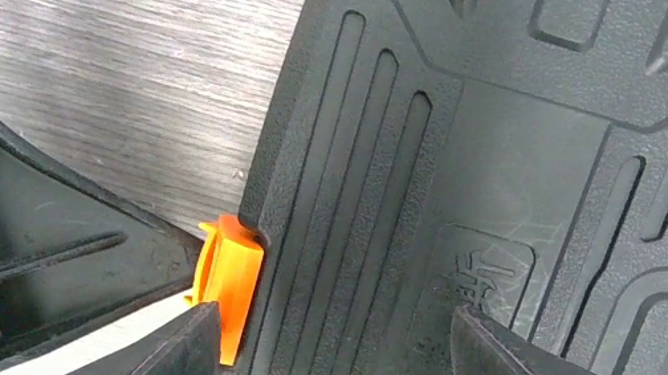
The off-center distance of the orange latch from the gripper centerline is 3.0 cm to the left.
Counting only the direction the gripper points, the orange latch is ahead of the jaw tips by 1.7 cm.
